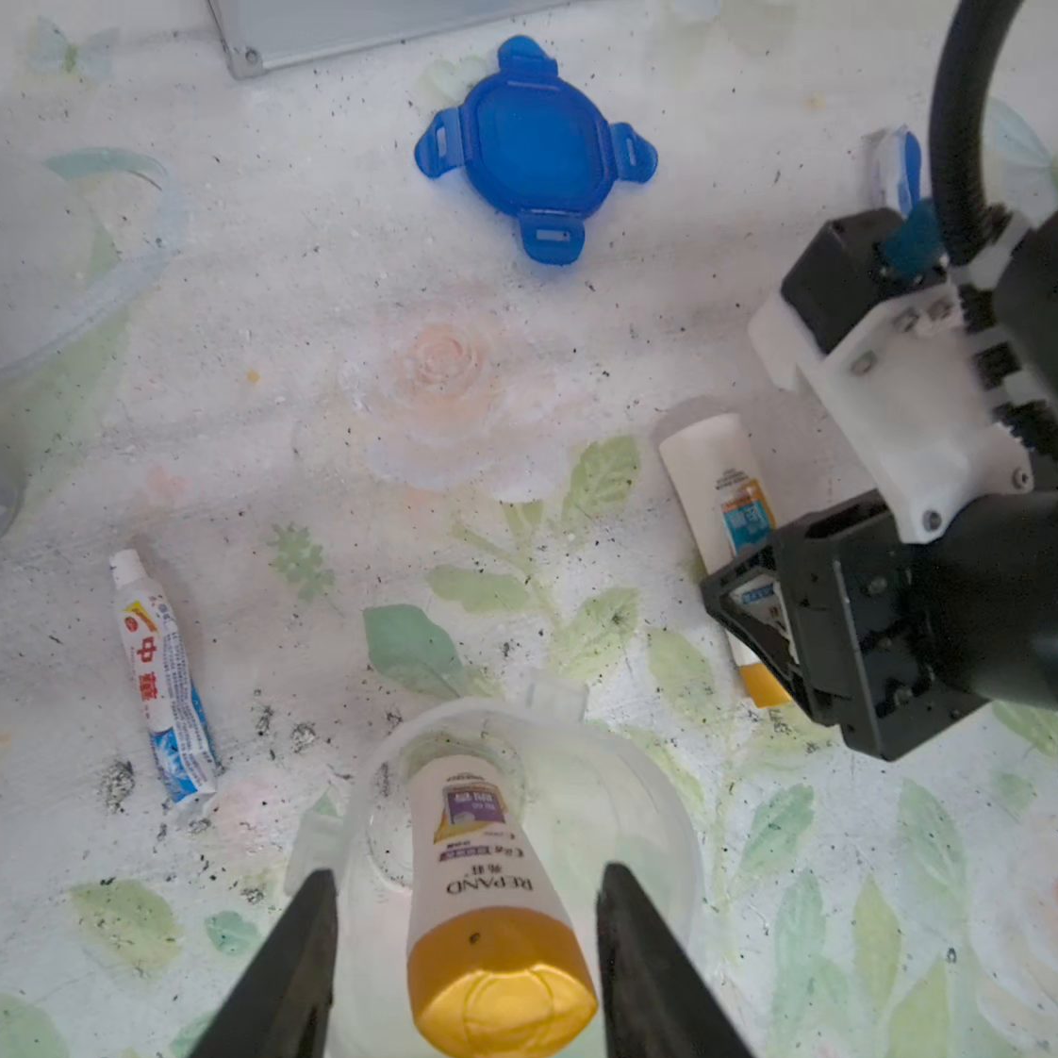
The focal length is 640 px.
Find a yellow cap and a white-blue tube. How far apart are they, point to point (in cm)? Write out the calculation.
Yellow cap: at (495, 932), depth: about 14.0 cm
White-blue tube: at (162, 674), depth: about 24.0 cm
Difference in the image plane: about 12.7 cm
Depth difference = 24.0 - 14.0 = 10.0 cm
Distance = sqrt(difference in the image plane^2 + depth difference^2) = sqrt(12.7^2 + 10.0^2) = 16.2 cm
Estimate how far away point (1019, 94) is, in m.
0.404
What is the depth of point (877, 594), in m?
0.189
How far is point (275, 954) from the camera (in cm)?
7.6
